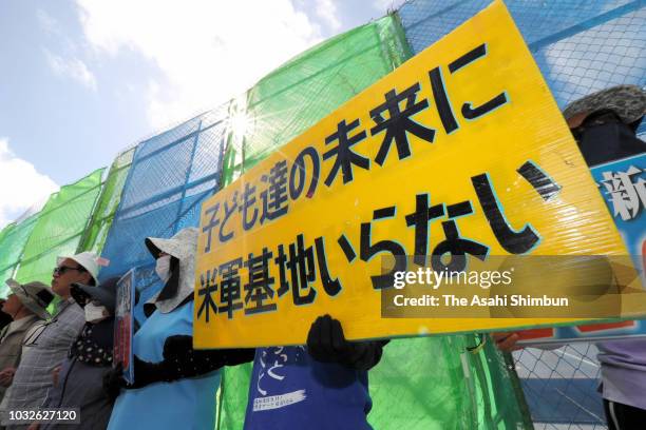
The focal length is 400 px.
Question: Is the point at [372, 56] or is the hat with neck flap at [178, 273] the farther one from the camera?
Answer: the point at [372, 56]

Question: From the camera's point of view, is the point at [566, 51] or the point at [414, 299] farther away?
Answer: the point at [566, 51]

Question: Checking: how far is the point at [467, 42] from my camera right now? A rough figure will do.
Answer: 1.0 m

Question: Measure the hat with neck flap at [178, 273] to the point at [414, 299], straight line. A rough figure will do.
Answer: 1.2 m

